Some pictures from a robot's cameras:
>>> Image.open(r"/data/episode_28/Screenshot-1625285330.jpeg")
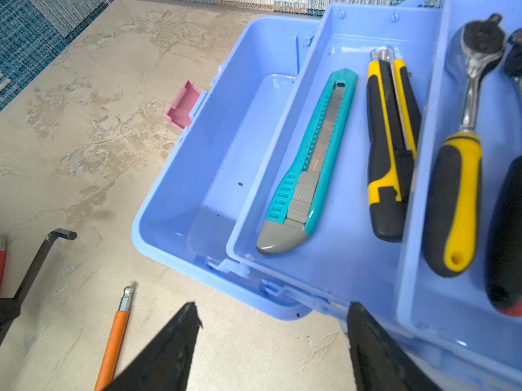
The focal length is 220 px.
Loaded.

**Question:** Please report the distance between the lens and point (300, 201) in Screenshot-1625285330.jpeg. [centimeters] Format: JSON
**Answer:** {"result_cm": 14.4}

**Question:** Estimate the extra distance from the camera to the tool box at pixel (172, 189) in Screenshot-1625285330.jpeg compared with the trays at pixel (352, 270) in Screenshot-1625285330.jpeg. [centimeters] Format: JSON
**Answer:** {"result_cm": 7.5}

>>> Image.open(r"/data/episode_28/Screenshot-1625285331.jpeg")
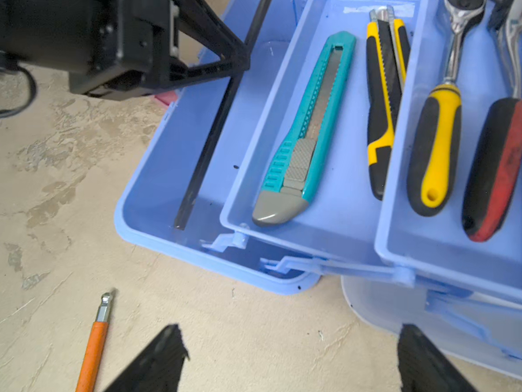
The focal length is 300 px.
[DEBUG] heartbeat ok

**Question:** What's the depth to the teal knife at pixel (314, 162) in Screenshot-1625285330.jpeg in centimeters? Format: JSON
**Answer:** {"result_cm": 15.6}

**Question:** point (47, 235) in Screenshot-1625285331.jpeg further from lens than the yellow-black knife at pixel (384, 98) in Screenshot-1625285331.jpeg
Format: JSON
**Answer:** {"result": true}

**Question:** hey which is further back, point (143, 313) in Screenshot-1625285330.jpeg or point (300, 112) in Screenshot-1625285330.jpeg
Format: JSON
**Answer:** {"result": "point (143, 313) in Screenshot-1625285330.jpeg"}

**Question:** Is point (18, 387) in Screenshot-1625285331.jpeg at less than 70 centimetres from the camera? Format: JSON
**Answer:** {"result": true}

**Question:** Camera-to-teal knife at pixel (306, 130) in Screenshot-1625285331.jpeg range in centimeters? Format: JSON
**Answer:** {"result_cm": 19.7}

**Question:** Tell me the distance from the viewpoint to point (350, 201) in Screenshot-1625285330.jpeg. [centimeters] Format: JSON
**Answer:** {"result_cm": 14.7}

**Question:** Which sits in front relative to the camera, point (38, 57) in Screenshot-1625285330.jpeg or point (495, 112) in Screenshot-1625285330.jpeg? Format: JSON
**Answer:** {"result": "point (495, 112) in Screenshot-1625285330.jpeg"}

